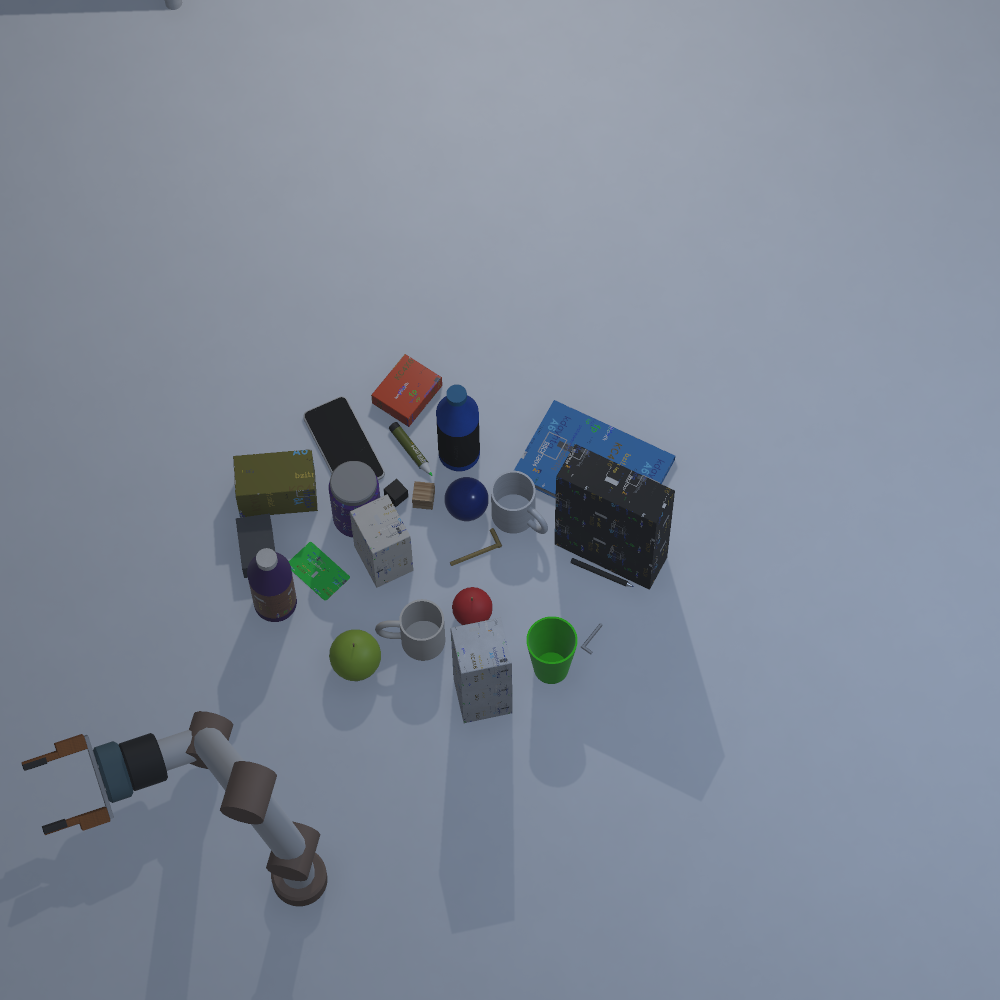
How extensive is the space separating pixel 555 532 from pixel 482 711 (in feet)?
0.98

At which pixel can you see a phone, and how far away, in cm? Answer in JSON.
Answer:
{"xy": [341, 435], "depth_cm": 436.4}

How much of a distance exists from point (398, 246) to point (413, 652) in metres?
0.70

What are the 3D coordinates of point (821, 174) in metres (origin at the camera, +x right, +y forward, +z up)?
(0.513, 4.561, 0.519)

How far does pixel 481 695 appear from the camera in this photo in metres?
4.09

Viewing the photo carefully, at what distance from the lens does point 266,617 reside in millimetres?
4234

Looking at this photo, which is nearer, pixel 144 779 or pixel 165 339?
pixel 144 779

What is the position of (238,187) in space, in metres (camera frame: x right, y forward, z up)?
(-0.417, 4.558, 0.498)

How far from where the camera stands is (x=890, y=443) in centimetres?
436.1

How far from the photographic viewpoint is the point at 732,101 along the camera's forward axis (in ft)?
15.16

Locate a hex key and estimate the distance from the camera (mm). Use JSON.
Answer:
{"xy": [481, 551], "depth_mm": 4284}

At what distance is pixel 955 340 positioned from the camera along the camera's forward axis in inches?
174.60

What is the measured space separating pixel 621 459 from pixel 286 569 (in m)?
0.55

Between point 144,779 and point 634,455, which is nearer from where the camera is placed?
point 144,779

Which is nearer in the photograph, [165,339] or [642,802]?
[642,802]

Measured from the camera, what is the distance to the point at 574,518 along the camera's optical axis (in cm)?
417.2

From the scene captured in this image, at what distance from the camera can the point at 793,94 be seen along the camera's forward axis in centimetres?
462.4

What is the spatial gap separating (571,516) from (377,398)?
0.39m

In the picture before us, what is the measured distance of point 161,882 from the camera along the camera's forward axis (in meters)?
4.08
